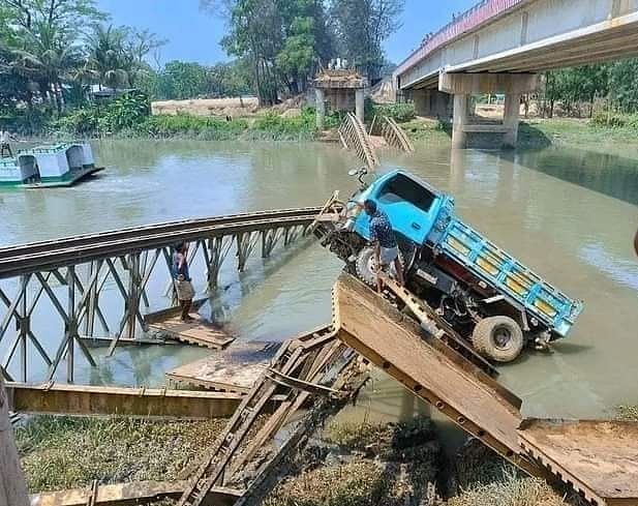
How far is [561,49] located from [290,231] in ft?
36.7

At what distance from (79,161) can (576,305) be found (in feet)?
87.5

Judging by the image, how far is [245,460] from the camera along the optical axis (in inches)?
195

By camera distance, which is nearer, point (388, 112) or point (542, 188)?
point (542, 188)

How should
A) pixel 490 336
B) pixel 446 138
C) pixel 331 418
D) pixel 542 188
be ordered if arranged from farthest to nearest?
pixel 446 138, pixel 542 188, pixel 490 336, pixel 331 418

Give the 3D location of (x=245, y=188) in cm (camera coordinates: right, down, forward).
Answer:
(-324, -283, 2555)

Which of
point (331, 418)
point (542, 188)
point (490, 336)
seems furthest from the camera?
point (542, 188)

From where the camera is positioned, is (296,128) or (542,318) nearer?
(542,318)

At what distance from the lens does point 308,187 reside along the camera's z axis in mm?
25094

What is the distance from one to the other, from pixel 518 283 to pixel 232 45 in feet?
194

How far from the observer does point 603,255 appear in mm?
15156

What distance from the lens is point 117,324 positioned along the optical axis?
10.7 meters

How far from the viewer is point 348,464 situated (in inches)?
230

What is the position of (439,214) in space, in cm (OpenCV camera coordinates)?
(182, -57, 870)

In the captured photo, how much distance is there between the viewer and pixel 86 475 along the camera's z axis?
5594 mm

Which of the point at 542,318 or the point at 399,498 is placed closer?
the point at 399,498

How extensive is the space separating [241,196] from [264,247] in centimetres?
966

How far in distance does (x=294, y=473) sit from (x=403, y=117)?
45.2 metres

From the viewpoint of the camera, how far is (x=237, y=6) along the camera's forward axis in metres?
59.3

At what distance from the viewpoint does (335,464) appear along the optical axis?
5.84 metres

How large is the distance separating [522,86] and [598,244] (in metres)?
21.7

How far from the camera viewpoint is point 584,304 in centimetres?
1159

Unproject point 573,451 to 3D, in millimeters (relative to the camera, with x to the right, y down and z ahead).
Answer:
(1996, 1558, 4547)
